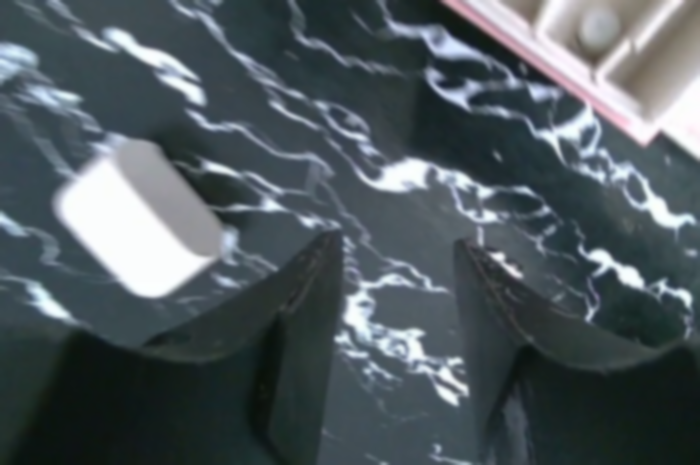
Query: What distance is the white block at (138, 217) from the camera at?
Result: 0.236 m
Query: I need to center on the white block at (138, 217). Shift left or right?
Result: left
